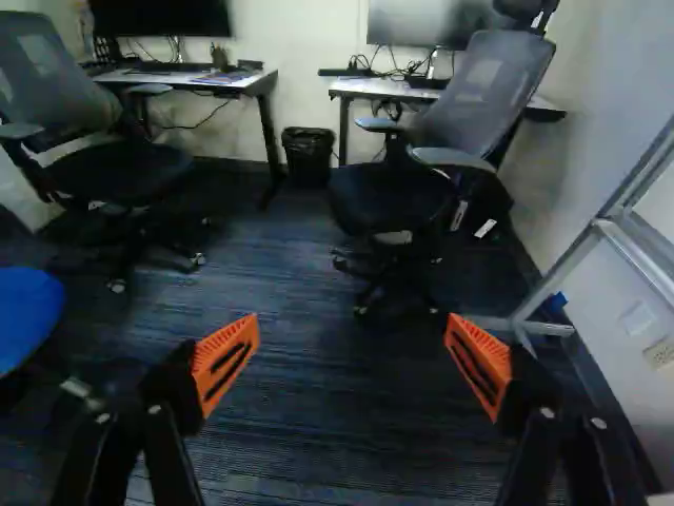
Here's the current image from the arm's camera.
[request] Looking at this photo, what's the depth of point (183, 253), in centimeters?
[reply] About 140.1 cm.
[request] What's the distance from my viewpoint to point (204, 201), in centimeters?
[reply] 182.3 cm, roughly.
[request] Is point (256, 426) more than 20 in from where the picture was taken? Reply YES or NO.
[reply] YES
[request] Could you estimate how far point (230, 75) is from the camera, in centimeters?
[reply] About 145.5 cm from the camera.
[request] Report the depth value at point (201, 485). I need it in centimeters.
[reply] 75.7 cm from the camera.
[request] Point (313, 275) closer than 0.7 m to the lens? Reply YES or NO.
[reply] NO
